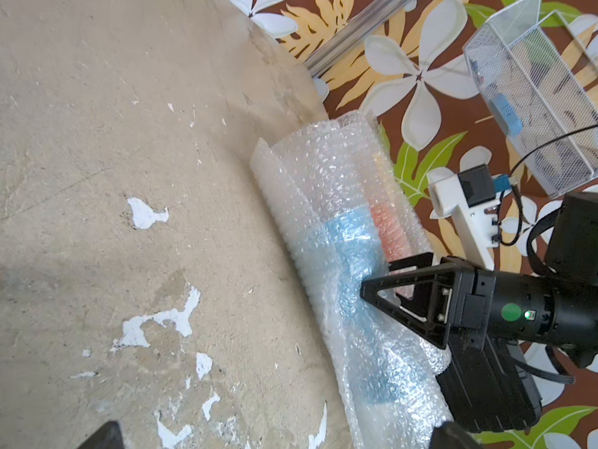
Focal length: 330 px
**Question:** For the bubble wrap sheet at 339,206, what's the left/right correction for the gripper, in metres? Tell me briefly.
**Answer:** Should be 0.056 m right.

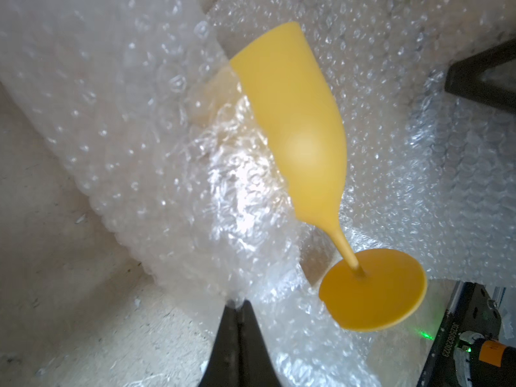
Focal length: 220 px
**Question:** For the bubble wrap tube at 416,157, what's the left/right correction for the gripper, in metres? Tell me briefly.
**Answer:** Should be 0.129 m right.

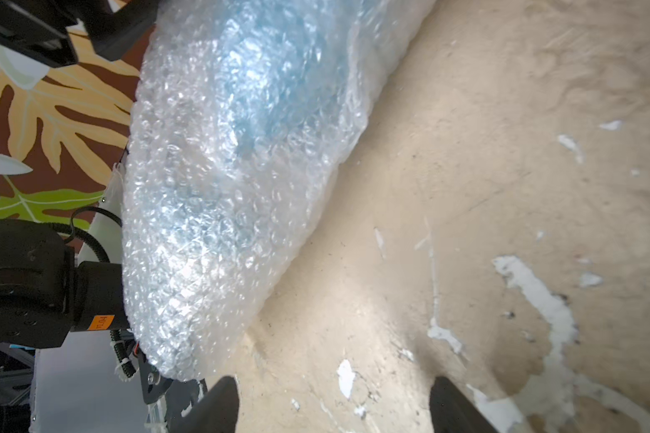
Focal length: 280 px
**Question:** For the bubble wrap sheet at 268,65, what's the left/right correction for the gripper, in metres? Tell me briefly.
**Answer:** Should be 0.029 m left.

